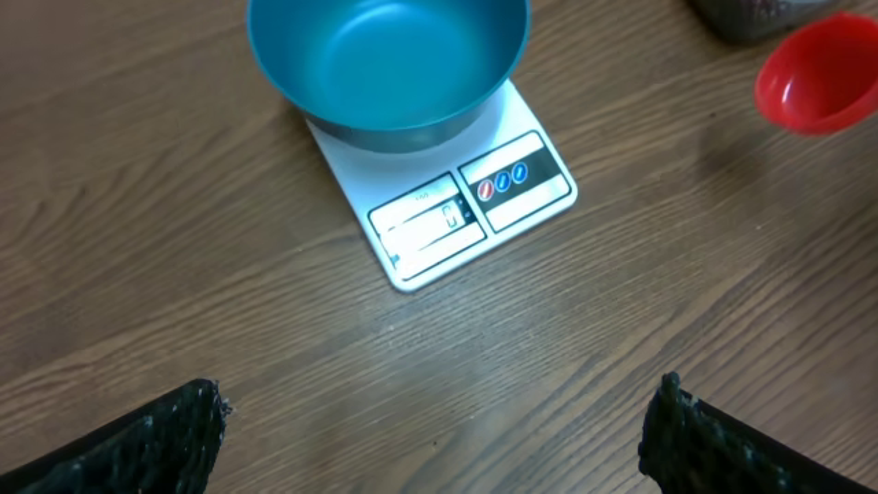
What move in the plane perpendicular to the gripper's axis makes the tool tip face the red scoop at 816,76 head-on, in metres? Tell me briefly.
Move the gripper 0.228 m right and 0.048 m up.
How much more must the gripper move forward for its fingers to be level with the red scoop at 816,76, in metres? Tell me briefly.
It's 0.216 m.
